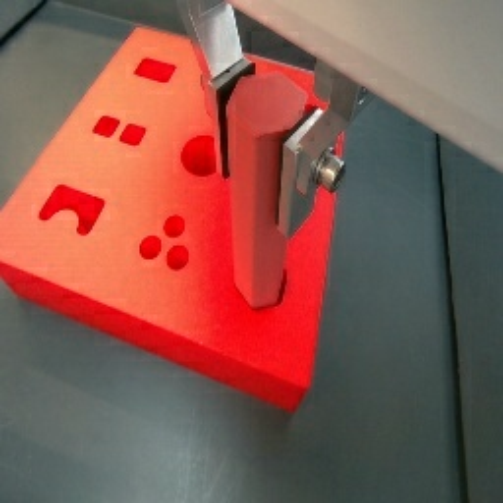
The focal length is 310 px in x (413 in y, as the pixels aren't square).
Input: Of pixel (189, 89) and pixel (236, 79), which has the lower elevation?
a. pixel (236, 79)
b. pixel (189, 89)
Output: b
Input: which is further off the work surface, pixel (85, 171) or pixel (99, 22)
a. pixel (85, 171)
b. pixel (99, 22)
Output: a
